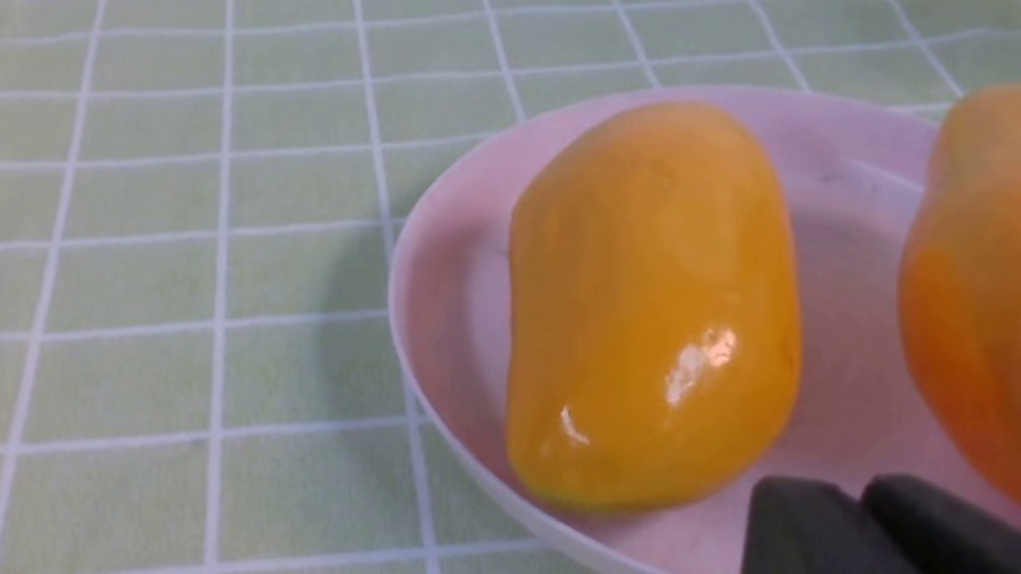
> Is the yellow mango seen at (657,339) to the left or right of the orange mango seen at (963,249) in the image?
left
> Tell me: is the yellow mango seen at (657,339) closer to or farther from the camera than the plate seen at (849,157)?
closer
> Is the yellow mango seen at (657,339) broader than 2 centimeters? Yes or no?
yes
> Move the plate seen at (849,157), not the camera: which way, horizontally, gets it centred in the image?
left
> To put the orange mango seen at (963,249) at the yellow mango seen at (657,339), which way in the frame must it move? Answer with up or down.
down
> The plate seen at (849,157) stays where it is. Does the orange mango seen at (963,249) need to move up or down in the image to get there?
up
